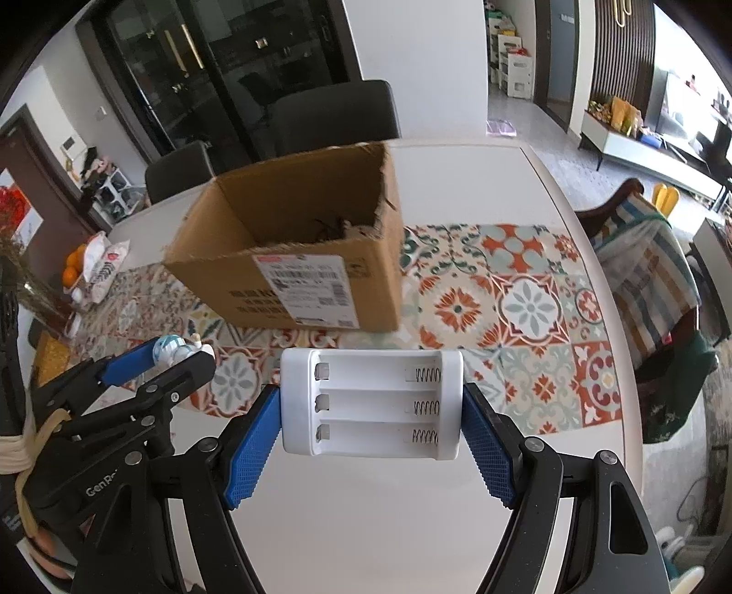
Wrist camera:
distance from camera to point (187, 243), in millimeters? Roughly 265 millimeters.
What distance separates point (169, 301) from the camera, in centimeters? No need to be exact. Roughly 42 centimeters from the viewpoint.
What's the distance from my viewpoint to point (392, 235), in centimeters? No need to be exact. The camera is 23 centimeters from point (392, 235).
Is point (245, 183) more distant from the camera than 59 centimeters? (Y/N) N
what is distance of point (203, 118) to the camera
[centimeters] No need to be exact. I'd say 122 centimeters.
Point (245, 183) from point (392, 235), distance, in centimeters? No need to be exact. Roughly 21 centimeters.
